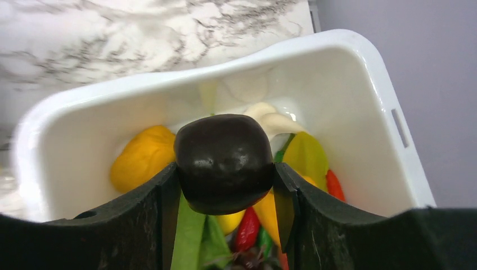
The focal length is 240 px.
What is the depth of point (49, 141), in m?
0.180
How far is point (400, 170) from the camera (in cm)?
22.8
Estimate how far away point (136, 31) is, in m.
0.341
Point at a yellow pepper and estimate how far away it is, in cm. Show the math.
Pixel: (146, 156)
Edges: (111, 181), (173, 133)
Size in pixels = sqrt((173 - 111)^2 + (181 - 133)^2) = 78 px
True size: about 8.7 cm
Distance from the camera = focal length * true size / size in pixels = 240 * 8.7 / 78 = 26.8 cm
